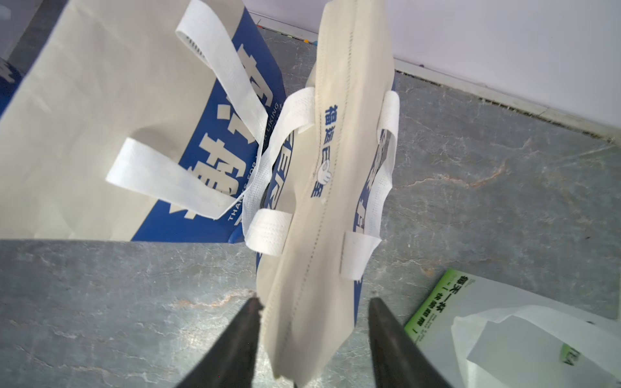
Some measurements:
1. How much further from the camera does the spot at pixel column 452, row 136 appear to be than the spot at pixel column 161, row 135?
9.5 inches
